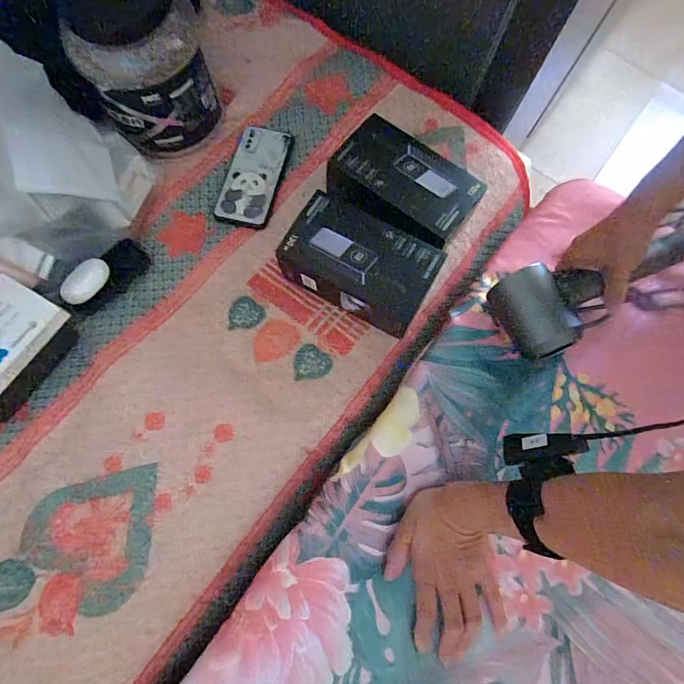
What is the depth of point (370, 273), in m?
0.475
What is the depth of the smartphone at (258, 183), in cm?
59.5
